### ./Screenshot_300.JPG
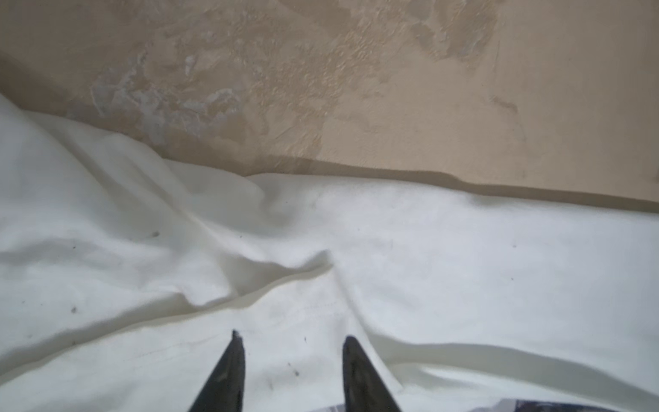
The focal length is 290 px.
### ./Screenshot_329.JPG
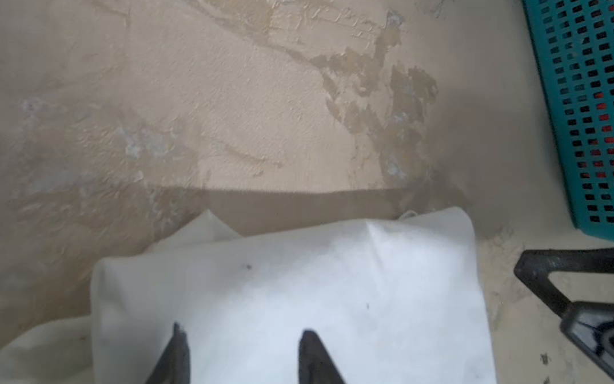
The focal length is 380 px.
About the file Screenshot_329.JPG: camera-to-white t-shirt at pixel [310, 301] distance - 6.5 inches
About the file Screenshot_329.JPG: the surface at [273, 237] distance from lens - 6.3 inches
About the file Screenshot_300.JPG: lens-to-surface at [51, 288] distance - 5.0 inches
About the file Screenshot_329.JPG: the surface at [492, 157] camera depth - 14.1 inches
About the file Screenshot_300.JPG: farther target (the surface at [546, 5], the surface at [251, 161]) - the surface at [546, 5]
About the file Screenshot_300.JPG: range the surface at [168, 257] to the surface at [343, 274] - 3.7 inches
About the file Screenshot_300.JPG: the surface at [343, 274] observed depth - 6.6 inches
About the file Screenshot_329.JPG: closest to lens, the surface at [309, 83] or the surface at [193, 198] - the surface at [193, 198]
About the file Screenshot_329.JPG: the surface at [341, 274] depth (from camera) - 7.2 inches
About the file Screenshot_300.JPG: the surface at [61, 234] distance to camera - 4.8 inches
